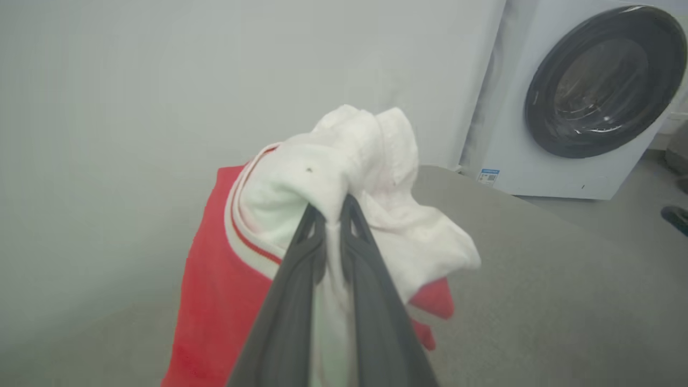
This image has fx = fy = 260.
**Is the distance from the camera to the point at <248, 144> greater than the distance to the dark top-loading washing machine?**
Not in view.

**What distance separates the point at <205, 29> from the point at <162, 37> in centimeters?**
5.7 centimetres.

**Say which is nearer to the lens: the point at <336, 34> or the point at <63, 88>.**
The point at <63, 88>.

